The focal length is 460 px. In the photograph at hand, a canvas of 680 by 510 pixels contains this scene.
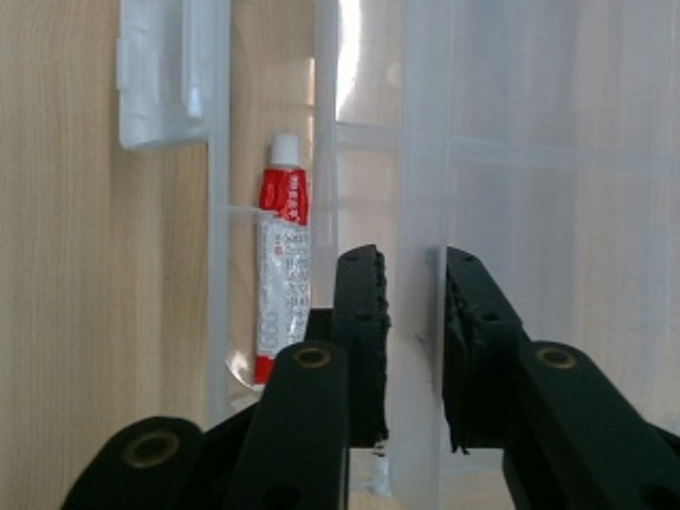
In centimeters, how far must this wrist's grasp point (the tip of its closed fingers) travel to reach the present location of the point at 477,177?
7.6

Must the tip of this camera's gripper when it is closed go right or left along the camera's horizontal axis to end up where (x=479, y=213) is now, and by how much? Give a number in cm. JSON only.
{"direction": "right", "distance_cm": 3.7}

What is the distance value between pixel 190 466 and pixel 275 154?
0.20m

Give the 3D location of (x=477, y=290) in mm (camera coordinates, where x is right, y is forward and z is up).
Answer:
(26, 86, -7)

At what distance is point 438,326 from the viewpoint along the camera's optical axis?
0.10 m

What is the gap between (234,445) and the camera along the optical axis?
66 mm

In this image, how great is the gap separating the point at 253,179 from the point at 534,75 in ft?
0.47

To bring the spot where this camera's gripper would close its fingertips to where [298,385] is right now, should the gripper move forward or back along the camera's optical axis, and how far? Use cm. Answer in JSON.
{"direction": "back", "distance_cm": 4.5}

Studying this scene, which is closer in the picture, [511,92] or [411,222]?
[411,222]

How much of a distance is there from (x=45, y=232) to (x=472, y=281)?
21.4 centimetres

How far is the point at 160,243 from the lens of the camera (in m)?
0.24

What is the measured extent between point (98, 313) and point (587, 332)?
227mm

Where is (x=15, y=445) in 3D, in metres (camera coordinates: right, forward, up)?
(-0.151, 0.223, -0.089)

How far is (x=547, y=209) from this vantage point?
18.0cm

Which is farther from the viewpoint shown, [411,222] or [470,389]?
[411,222]

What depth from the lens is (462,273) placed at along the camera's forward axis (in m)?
0.09

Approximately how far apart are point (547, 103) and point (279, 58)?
145 mm

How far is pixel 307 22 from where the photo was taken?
0.844ft

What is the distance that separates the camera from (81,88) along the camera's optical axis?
0.23 metres

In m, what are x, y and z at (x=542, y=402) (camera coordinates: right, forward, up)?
(0.027, 0.060, -0.020)

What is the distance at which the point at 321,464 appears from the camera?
53 mm

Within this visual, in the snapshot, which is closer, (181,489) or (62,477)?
(181,489)

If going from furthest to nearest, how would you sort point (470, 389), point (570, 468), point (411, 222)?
point (411, 222) > point (470, 389) > point (570, 468)

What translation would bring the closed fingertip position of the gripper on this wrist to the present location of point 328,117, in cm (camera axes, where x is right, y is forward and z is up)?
(-1.9, 5.0, 5.4)

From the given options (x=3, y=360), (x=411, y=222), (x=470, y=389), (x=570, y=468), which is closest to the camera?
(x=570, y=468)

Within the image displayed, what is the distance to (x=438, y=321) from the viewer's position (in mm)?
96
